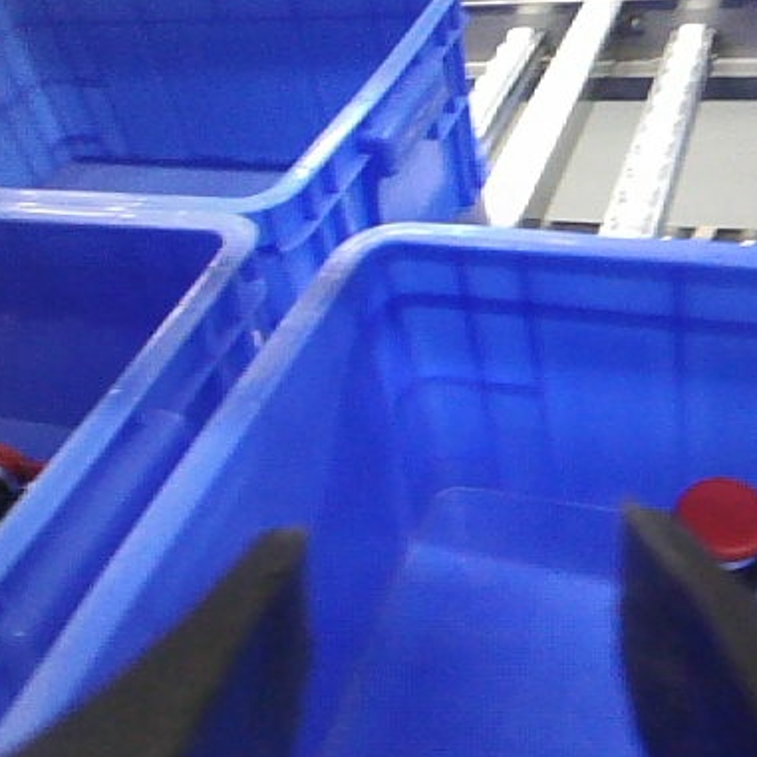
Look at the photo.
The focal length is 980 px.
the blue crate seen at column 455, row 410 forward distance from tips along the approach axis: 34 centimetres.
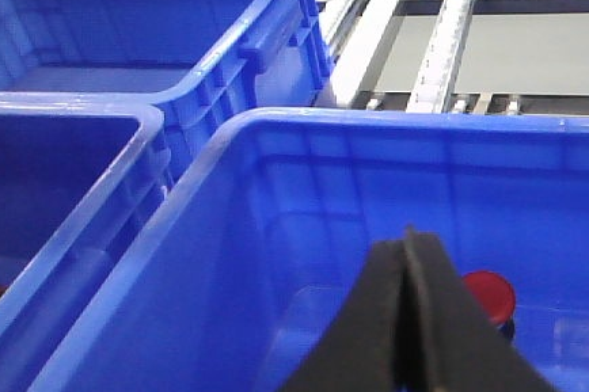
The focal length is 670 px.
the dark red button seen at column 491, row 289 forward distance from tips along the approach axis: 24 centimetres.
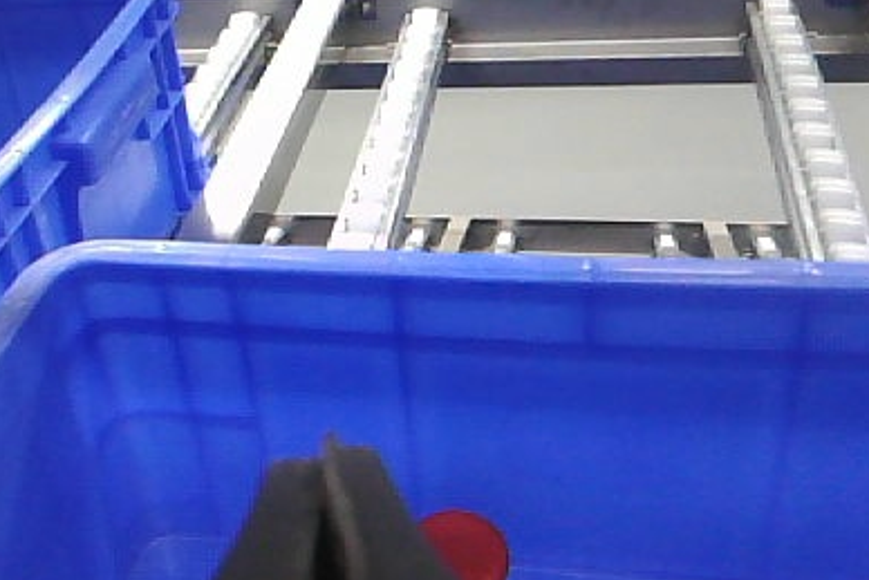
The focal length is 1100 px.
the small red-capped button seen at column 460, row 536 forward distance from tips along the approach axis: 24 centimetres.
